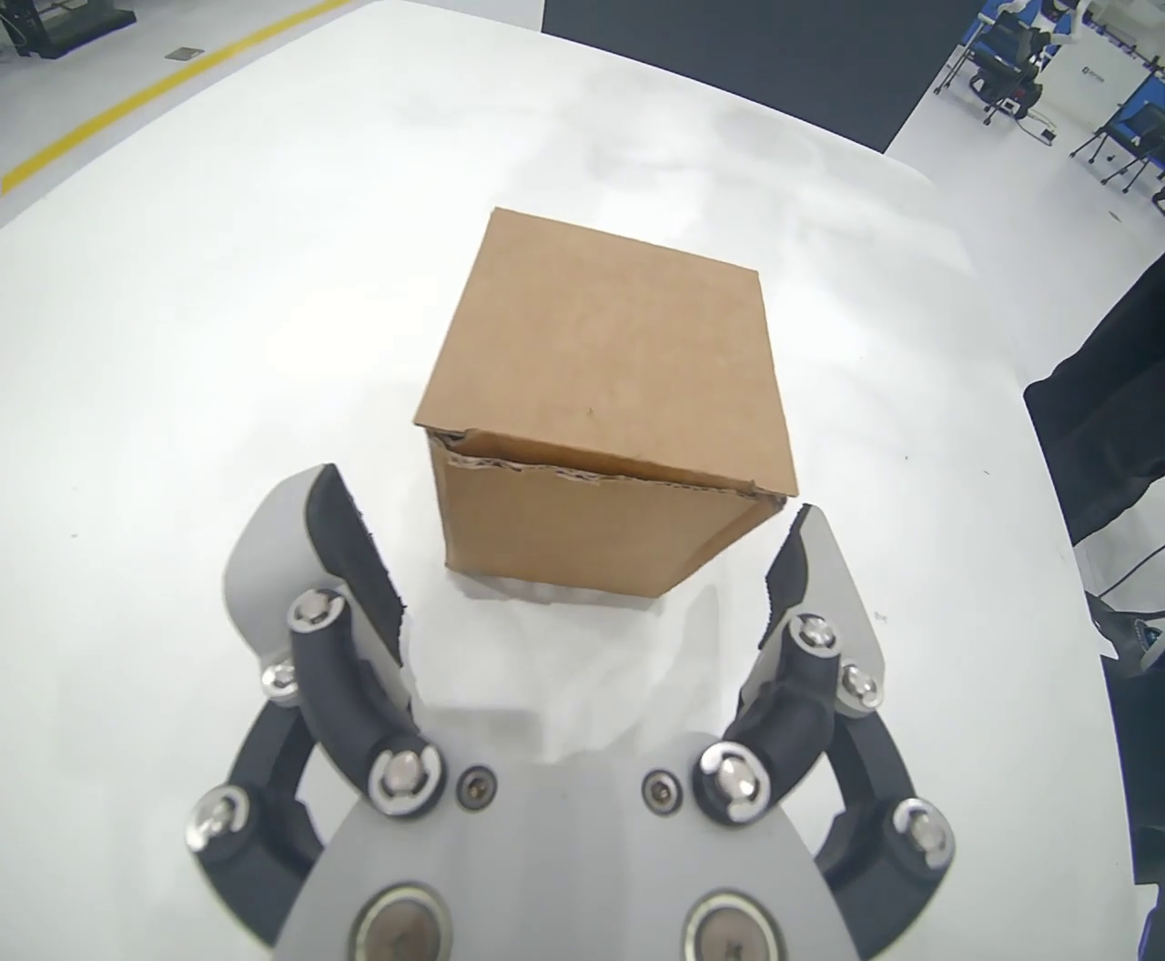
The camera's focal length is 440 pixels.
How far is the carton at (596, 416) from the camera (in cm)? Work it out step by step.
Actual span ≈ 8.1 cm
Edge pixels: (430, 377), (792, 464)
Apparent span = √((792 - 430)² + (464 - 377)²) = 372 px
Distance = focal length × actual span / apparent span = 440 × 8.1 / 372 = 9.6 cm
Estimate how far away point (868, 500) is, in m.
0.201
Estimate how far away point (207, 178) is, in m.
0.229
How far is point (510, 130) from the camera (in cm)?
30.3
